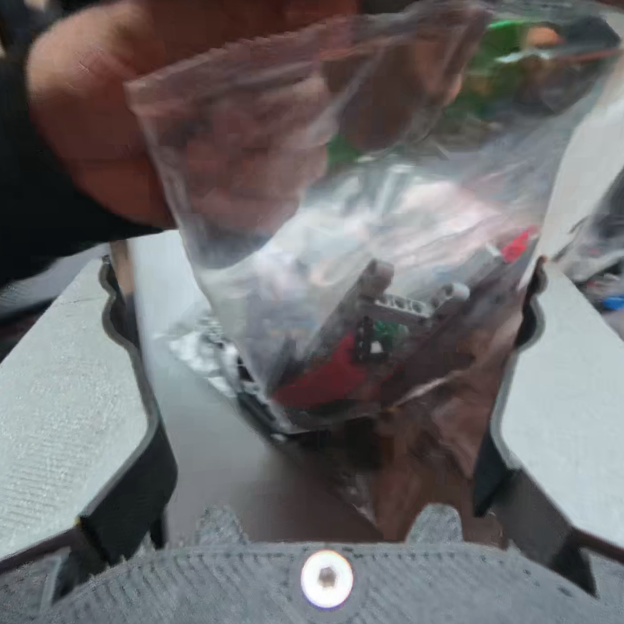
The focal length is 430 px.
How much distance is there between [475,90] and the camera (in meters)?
0.104

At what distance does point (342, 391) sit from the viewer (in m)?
0.161

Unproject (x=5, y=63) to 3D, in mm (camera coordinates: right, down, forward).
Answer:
(-102, -83, 141)

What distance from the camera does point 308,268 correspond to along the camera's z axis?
127 millimetres

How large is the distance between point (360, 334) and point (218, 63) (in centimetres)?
8.9

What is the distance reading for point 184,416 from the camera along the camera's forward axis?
0.854ft

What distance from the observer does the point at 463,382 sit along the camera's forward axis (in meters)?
0.265

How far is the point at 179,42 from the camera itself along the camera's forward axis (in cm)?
11.5

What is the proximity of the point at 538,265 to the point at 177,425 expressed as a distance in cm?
21.4

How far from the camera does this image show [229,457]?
249mm

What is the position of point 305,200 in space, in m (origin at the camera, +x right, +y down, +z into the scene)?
(-0.001, -0.030, 0.114)

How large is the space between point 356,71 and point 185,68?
0.153ft

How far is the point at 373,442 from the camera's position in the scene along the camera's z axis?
9.83 inches

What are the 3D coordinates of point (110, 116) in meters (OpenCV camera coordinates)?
(-0.062, -0.061, 0.132)

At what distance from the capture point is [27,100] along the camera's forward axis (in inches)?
5.33
